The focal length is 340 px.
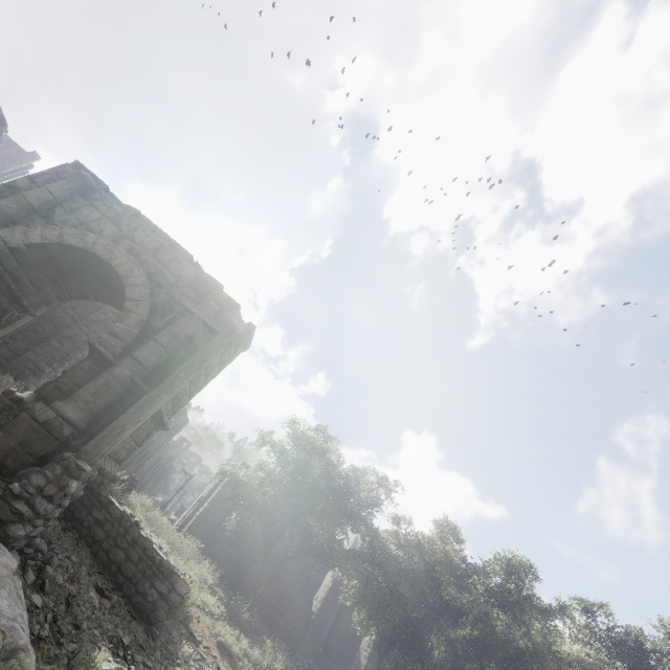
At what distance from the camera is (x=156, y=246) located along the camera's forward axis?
1014 cm

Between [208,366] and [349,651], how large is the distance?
29504 mm

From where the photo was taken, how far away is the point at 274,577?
50.0ft

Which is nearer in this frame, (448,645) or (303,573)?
(448,645)

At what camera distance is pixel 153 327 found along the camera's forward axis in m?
8.96

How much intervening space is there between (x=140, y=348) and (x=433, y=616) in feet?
42.5

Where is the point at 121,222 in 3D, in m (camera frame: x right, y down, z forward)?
(-6.43, -3.40, 10.12)

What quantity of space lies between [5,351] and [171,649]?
17611 millimetres

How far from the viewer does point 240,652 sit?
8867 mm

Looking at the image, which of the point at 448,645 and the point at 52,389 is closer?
the point at 52,389

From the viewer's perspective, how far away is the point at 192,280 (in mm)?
10023

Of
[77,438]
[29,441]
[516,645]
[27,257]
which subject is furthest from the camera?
[516,645]

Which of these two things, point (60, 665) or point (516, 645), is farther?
point (516, 645)

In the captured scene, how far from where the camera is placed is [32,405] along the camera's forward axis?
7078mm

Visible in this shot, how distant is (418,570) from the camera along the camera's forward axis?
12578 mm

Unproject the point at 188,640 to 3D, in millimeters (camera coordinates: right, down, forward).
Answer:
(-3092, 6462, 7094)

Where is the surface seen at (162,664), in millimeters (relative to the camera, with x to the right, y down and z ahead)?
(-3036, 5805, 5906)

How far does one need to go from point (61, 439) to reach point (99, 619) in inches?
131

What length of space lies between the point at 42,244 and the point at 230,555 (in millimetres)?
20429

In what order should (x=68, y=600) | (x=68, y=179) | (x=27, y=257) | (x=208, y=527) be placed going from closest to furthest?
1. (x=68, y=600)
2. (x=27, y=257)
3. (x=68, y=179)
4. (x=208, y=527)

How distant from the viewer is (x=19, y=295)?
9688 mm

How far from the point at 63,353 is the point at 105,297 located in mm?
9330

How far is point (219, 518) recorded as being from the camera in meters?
21.5
